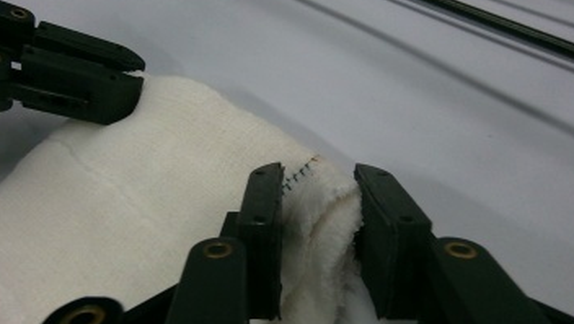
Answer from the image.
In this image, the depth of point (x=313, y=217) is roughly 8.5 centimeters.
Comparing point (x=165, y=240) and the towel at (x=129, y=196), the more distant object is the towel at (x=129, y=196).
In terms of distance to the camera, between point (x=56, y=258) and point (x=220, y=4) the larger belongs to point (x=220, y=4).
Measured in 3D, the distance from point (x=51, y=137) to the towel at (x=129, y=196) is 5.7 centimeters.
